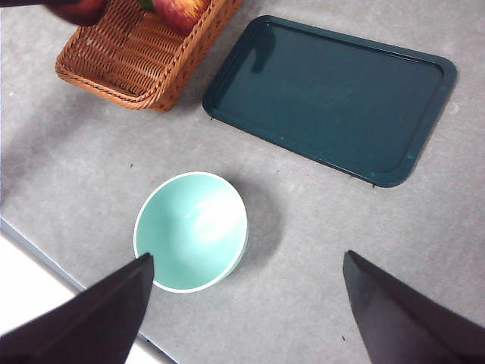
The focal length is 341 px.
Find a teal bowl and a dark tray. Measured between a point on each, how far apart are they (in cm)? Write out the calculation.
Teal bowl: at (191, 231), depth ≈ 39.1 cm
Dark tray: at (330, 98), depth ≈ 40.1 cm
Difference across the image ≈ 22.4 cm
Depth difference = 40.1 − 39.1 = 1.0 cm
Distance = √(difference across the image² + depth difference²) = √(22.4² + 1.0²) = 22.4 cm
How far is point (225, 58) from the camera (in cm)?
47.1
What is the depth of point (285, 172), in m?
0.388
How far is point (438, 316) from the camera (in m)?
0.079
